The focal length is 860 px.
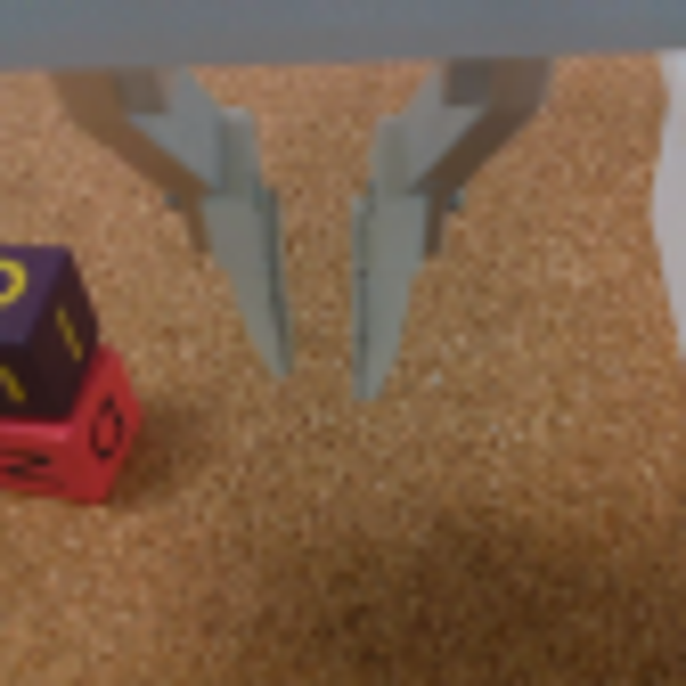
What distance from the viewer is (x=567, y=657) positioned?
223 millimetres

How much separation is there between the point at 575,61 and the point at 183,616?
317 millimetres

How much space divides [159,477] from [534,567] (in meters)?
0.115

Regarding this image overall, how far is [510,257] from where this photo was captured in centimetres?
32.5

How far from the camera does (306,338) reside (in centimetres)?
30.1

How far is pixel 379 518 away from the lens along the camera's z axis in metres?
0.252

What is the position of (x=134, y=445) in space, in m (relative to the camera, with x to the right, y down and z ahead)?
(-0.069, 0.032, 0.273)

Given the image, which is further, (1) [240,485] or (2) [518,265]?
(2) [518,265]

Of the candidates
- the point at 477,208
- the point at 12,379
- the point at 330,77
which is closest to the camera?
the point at 12,379

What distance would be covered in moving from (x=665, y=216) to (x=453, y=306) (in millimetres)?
82

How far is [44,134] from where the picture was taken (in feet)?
1.276

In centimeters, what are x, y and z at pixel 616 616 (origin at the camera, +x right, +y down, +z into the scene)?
(7.0, 7.2, 22.9)

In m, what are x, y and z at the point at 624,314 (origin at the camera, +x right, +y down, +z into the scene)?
(0.096, -0.011, 0.303)

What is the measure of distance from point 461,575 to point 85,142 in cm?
25.9

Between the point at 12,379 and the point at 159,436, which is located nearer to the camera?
the point at 12,379

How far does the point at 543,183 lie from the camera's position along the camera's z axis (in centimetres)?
35.4

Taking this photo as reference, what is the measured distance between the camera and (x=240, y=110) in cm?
39.8

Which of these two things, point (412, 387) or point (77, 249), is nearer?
point (412, 387)

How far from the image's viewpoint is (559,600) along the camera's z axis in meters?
0.233

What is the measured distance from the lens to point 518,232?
0.334 meters

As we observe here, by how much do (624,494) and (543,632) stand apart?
51mm

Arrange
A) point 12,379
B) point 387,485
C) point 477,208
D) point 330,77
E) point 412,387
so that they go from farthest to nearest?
point 330,77
point 477,208
point 412,387
point 387,485
point 12,379

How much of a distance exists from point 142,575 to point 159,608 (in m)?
0.012
